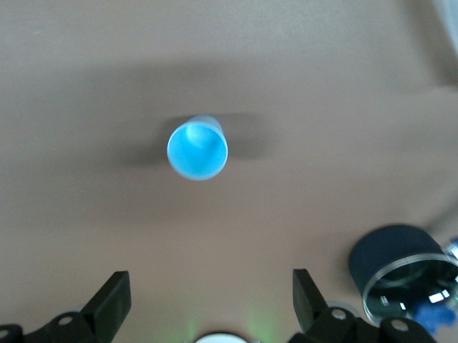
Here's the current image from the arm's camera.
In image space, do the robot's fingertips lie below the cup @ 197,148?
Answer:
Yes.
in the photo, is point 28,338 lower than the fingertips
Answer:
Yes.
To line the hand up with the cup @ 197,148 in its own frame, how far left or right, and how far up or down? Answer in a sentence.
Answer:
It's 3.7 cm left and 6.6 cm up in the gripper's frame.
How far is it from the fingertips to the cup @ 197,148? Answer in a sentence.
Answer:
The Euclidean distance from the gripper fingertips to the cup @ 197,148 is 28.4 cm.
